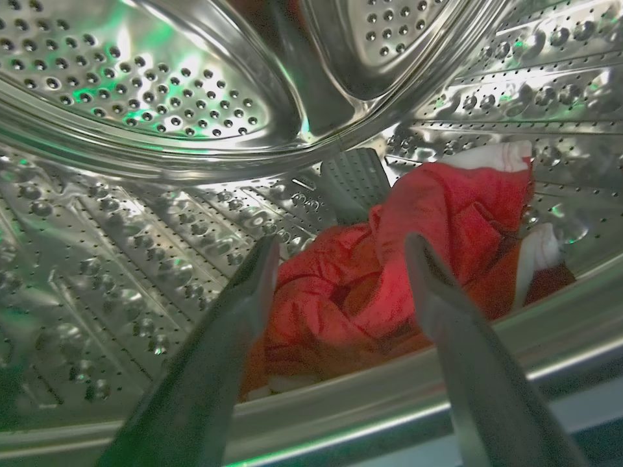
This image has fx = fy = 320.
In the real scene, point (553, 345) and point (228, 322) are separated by 4 inches, point to point.
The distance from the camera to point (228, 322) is 3 inches.
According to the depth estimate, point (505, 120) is 10 inches from the camera.
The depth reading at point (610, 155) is 7 inches.
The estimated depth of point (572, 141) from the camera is 8 inches.
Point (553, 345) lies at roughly 4 inches from the camera.
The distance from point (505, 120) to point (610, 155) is 3 inches.
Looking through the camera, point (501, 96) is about 10 inches away.
